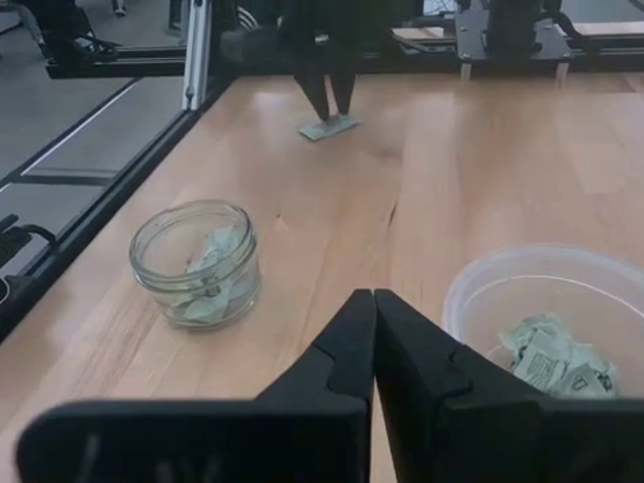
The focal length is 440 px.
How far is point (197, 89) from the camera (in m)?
0.509
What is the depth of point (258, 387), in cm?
22.8
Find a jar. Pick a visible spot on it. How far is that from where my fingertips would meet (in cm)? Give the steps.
Where the fingertips would meet: at (378, 317), depth ≈ 10.9 cm
Jar: at (192, 254), depth ≈ 26.9 cm
Ahead = object depth - fingertip depth = 26.9 - 10.9 = 16.0 cm
Right of the fingertips ≈ -10.0 cm
Down from the fingertips ≈ -1.2 cm
Distance = √(ahead² + right² + down²) = √(16.0² + (-10.0)² + (-1.2)²) = 18.9 cm
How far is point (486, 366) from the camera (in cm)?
6.5
